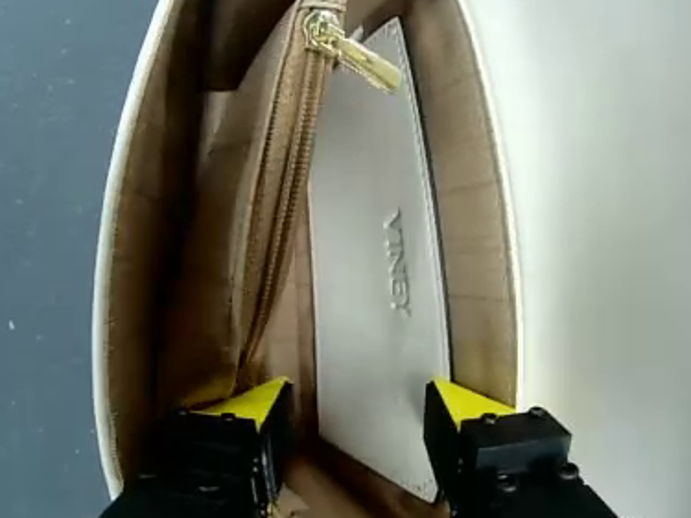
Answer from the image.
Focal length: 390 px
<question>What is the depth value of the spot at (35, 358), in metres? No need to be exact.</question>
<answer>0.14 metres</answer>
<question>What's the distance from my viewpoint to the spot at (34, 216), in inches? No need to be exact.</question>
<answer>5 inches</answer>
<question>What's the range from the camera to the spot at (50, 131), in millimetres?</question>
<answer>141 millimetres</answer>
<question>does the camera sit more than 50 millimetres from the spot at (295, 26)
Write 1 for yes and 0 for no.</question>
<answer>1</answer>
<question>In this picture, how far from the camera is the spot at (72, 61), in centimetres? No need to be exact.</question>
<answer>14 centimetres</answer>
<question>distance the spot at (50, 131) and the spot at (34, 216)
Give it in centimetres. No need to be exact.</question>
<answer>4 centimetres</answer>
